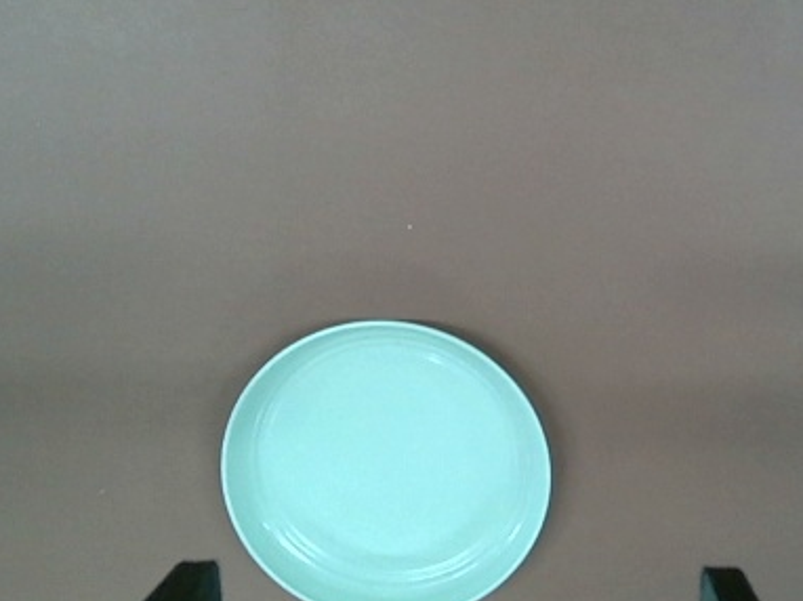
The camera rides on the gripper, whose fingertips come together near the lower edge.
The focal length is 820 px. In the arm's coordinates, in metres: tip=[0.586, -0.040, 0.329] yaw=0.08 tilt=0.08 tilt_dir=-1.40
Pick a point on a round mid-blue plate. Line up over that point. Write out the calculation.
Round mid-blue plate: at (383, 448)
Spot straight below the gripper: (494, 281)
Error right in the image ~ -0.071 m
Error up in the image ~ -0.105 m
Image right, in the arm's axes = (cos(yaw), sin(yaw)) = (cos(0.08), sin(0.08)) = (0.997, 0.080)
Image up, in the arm's axes = (-sin(yaw), cos(yaw)) = (-0.080, 0.997)
Move = error right * image right + error up * image up = -0.071 * (0.997, 0.080) + (-0.105) * (-0.080, 0.997) = (-0.062, -0.110) m
Goal = tip + move = (0.586, -0.040) + (-0.062, -0.110) = (0.524, -0.150) m
Length of the move = sqrt((-0.062)**2 + (-0.110)**2) = 0.126 m
Already lined up (within 0.02 m)? 0.126 >= 0.02, so no
